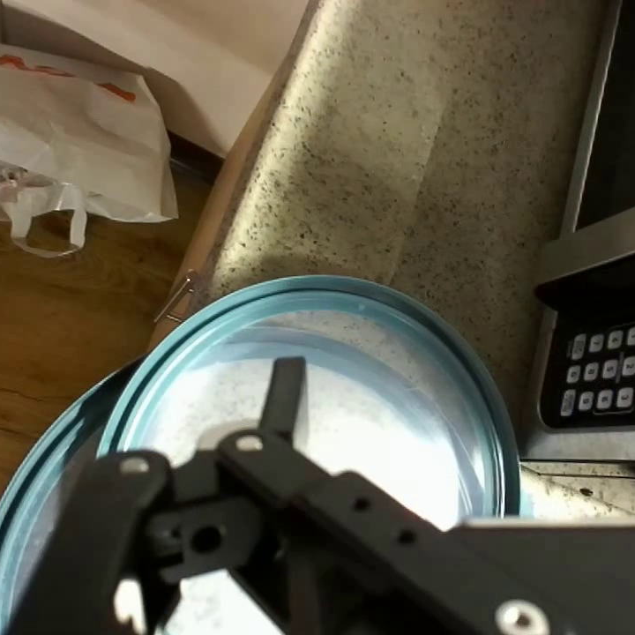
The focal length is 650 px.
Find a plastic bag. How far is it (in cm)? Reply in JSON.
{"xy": [26, 133], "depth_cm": 88.1}
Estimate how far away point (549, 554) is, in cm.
9.1
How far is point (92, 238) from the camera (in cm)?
118.1
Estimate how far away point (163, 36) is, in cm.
90.8
